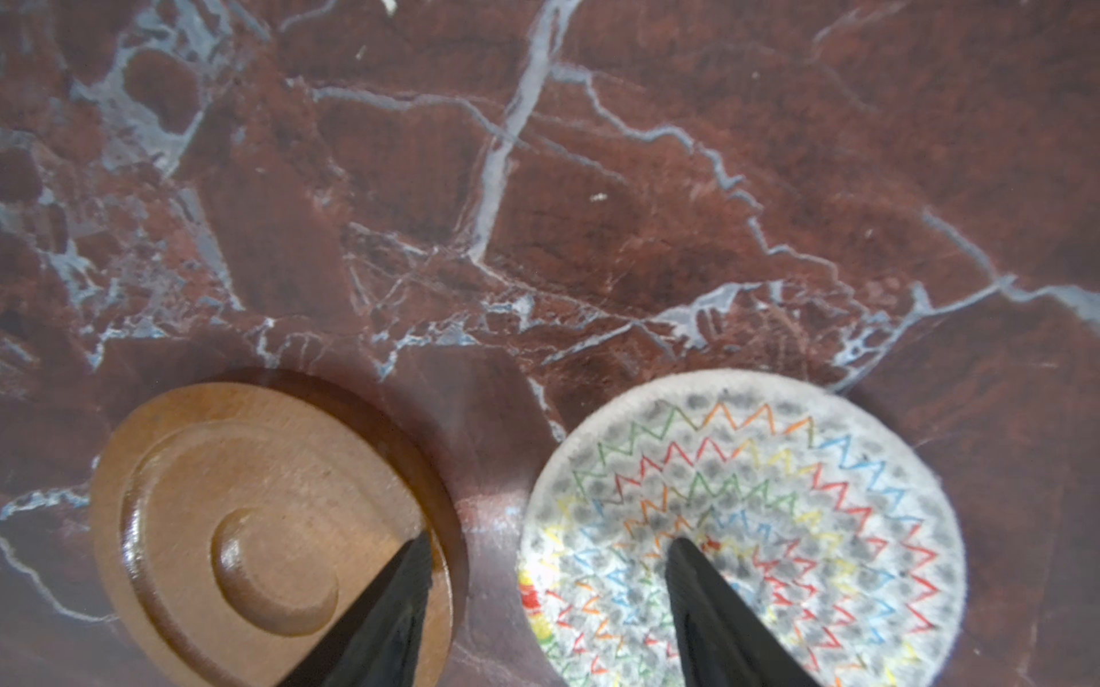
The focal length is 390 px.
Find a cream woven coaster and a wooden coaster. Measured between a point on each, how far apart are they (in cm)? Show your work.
Cream woven coaster: at (774, 505), depth ≈ 9.0 cm
Wooden coaster: at (267, 535), depth ≈ 11.0 cm
Offset in the image plane ≈ 13.4 cm
Depth offset = 11.0 − 9.0 = 2.0 cm
Straight-line distance = √(offset in the image plane² + depth offset²) = √(13.4² + 2.0²) = 13.5 cm
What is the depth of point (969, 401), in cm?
8.7
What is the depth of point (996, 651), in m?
0.10
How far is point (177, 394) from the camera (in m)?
0.10
